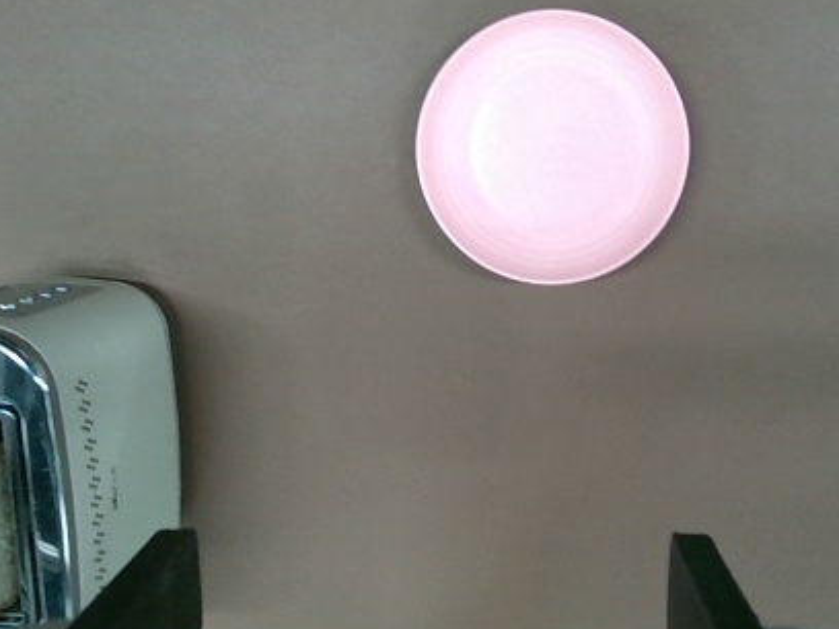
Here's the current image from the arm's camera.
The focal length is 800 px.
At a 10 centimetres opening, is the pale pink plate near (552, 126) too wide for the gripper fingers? Yes.
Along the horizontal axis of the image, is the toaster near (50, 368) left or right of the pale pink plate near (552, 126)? Left.
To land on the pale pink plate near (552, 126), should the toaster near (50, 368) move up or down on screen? Up.
